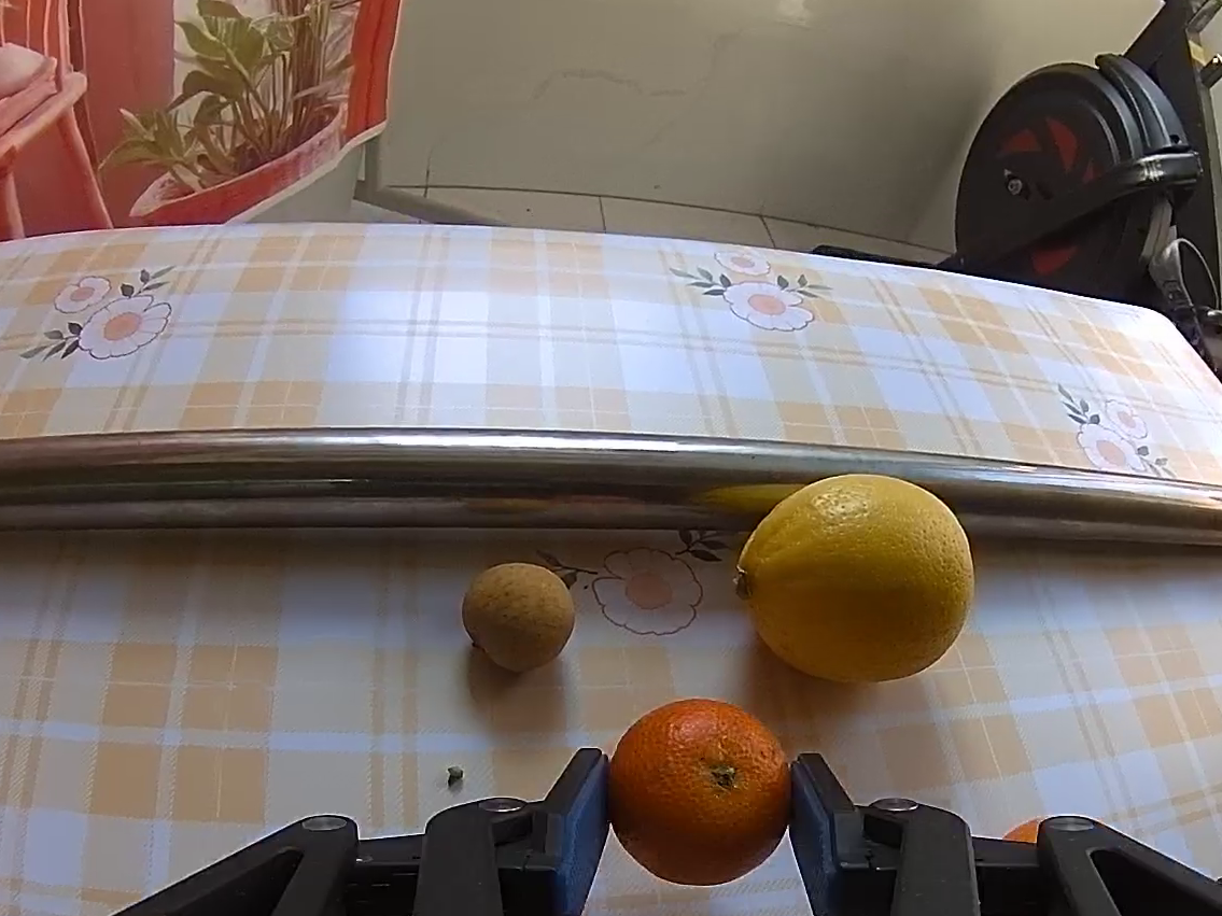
- Find the real distance, not the image one, between the small orange at (703, 789) and the small brown round fruit at (520, 615). I need it in millimeters. Leave out the unit.
= 82
- Find the real distance, not the image one, between the long steel tube at (388, 475) and the exercise bike at (1098, 165). I need it in millimeters. Leave out the unit.
= 1102
- Given the small orange and the small brown round fruit, return the one farther from the camera.
= small brown round fruit
- Estimate the camera's range to the large yellow lemon. I need it in millimeters. Leave out the unit.
= 195
- Could you figure out which of the long steel tube and the exercise bike is farther away?
= exercise bike
